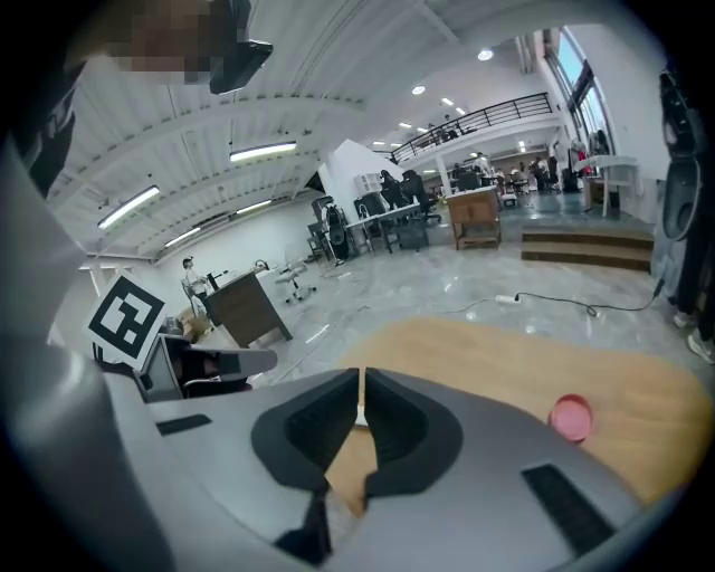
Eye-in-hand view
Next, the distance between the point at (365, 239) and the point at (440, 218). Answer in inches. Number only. 69.6
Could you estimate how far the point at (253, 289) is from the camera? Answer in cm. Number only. 130.9
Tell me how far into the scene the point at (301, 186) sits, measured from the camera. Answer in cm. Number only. 452.3
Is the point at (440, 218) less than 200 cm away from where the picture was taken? Nope.
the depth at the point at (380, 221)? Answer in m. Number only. 3.144
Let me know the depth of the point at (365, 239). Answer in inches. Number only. 158.2
